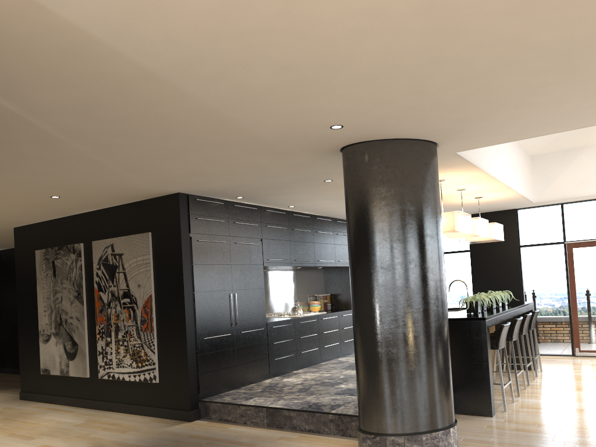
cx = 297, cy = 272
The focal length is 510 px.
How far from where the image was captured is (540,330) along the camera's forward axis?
945 cm

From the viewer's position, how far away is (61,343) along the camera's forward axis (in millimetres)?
7447

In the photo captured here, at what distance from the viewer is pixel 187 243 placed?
6.22 meters

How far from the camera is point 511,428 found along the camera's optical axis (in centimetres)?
507

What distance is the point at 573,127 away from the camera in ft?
14.4

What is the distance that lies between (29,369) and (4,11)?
7029mm

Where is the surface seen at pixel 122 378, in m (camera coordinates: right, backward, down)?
(-2.29, -6.71, 1.38)

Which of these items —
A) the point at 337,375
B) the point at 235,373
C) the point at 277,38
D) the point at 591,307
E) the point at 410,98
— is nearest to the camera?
the point at 277,38

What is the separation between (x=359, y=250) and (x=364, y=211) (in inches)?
13.4

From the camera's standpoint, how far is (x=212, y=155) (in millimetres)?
4590

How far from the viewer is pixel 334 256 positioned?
9.21m

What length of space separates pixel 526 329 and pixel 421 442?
11.6ft

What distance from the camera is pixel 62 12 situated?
2.18 metres

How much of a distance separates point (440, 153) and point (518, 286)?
215 inches

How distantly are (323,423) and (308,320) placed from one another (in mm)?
3198

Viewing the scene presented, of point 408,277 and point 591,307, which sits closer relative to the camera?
point 408,277

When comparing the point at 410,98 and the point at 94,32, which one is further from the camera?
the point at 410,98

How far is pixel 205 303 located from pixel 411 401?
9.88 ft

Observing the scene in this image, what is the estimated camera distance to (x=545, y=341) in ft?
30.9

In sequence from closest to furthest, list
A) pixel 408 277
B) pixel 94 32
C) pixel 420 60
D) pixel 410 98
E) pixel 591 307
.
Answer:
1. pixel 94 32
2. pixel 420 60
3. pixel 410 98
4. pixel 408 277
5. pixel 591 307

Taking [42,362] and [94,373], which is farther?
[42,362]

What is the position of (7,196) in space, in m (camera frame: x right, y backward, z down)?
(-3.29, -5.82, -0.86)

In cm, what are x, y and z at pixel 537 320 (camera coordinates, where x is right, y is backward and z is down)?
(442, -948, 88)
